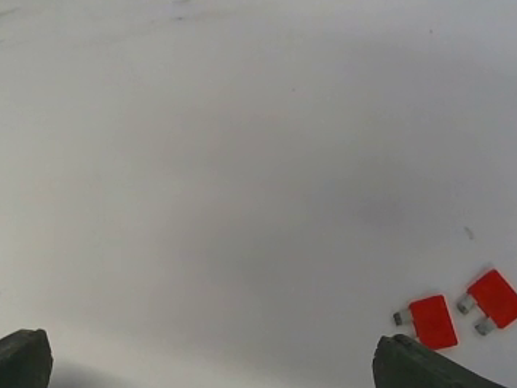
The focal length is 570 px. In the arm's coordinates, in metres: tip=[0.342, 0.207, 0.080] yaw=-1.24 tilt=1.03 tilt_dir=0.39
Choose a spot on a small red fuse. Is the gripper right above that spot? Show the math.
Small red fuse: pixel (491, 293)
Spot straight below the gripper: (224, 351)
Offset right in the image ≈ 0.097 m
Offset up in the image ≈ 0.020 m
Image right, in the arm's axes = (cos(yaw), sin(yaw)) = (cos(-1.24), sin(-1.24)) = (0.325, -0.946)
Image up, in the arm's axes = (-sin(yaw), cos(yaw)) = (0.946, 0.325)
Move = offset right × image right + offset up × image up = 0.097 × (0.325, -0.946) + 0.020 × (0.946, 0.325) = (0.050, -0.085) m
Goal = tip + move = (0.342, 0.207) + (0.050, -0.085) = (0.392, 0.122) m
Length of the move = √(0.050² + (-0.085)²) = 0.099 m
Lined up (within 0.02 m)? 0.099 ≥ 0.02, so no
